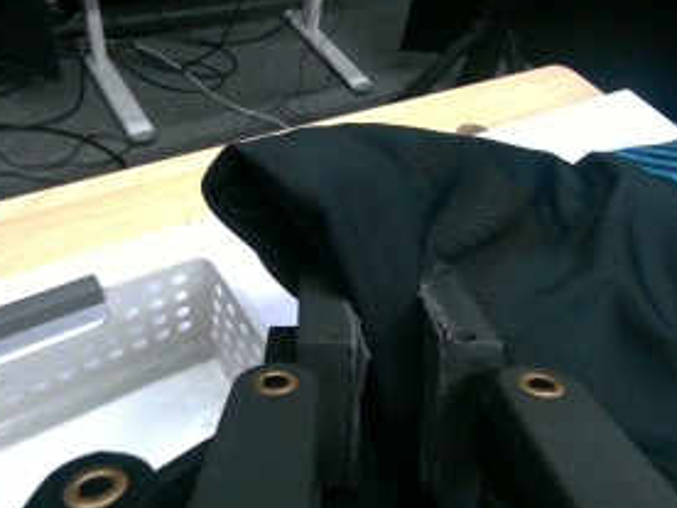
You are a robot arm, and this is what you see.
### At what distance from the camera does the basket @ [40, 376] appear? Report lengths in centimetres. Don't use digits.
Twenty-nine centimetres.

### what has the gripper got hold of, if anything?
a piece of dark fabric

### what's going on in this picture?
a robot gripper is pinching some dark fabric over a table, with a white perforated basket off to the left and cables on the floor behind.

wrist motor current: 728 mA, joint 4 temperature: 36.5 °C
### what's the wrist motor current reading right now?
the wrist motor current is 728 mA.

### Please report the distance between the lens and pixel [126, 320]. Report lengths in centimetres. Don't use digits.
Thirty-one centimetres.

